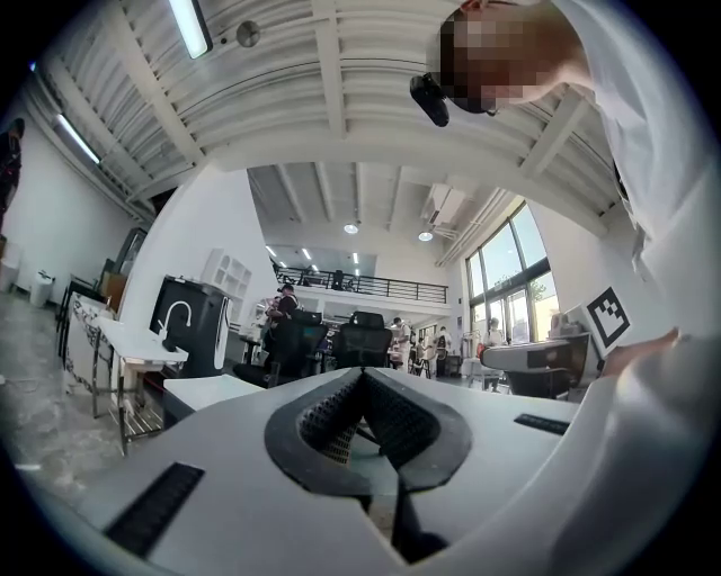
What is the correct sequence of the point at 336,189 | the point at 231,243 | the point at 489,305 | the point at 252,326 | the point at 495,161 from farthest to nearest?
the point at 336,189, the point at 489,305, the point at 252,326, the point at 231,243, the point at 495,161

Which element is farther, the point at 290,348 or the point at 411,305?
the point at 411,305

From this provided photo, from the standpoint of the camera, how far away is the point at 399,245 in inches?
299.86

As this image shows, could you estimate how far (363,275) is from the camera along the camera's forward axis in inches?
320.09

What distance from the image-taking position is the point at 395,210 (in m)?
6.701

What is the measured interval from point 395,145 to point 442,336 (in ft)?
21.000

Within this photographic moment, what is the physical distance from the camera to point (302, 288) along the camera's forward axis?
6.957 m

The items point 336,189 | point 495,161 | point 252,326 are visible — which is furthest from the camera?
point 336,189

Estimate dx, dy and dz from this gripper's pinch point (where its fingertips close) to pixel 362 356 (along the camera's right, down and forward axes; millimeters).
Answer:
(15, 616, 1444)

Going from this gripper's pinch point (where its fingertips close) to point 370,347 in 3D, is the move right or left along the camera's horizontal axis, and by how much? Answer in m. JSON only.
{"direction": "right", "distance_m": 0.092}

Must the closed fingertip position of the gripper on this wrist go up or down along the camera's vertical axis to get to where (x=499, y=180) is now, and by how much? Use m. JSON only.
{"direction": "up", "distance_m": 1.107}

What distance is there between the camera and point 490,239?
4844 millimetres

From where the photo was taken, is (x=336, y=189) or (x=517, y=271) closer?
(x=517, y=271)

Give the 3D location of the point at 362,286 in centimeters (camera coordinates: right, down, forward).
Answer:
(10.2, 0.1, 728.2)

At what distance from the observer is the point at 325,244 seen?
7.640 metres

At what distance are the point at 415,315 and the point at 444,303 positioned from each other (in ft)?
4.485

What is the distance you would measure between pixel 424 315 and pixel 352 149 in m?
6.902

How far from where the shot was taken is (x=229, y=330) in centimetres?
242.4

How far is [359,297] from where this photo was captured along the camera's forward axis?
683.7 centimetres

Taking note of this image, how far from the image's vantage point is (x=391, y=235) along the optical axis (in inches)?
305.14

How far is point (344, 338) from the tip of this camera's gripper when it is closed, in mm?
1627

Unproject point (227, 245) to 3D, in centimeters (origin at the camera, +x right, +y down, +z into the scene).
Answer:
(-258.0, -79.0, 276.9)

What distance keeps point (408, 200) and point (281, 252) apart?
6590mm

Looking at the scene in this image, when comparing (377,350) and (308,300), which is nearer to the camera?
(377,350)

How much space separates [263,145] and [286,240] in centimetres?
694.1

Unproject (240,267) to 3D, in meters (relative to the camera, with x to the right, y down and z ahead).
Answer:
(-2.432, -0.391, 3.045)

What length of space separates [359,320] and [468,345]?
5.031 metres
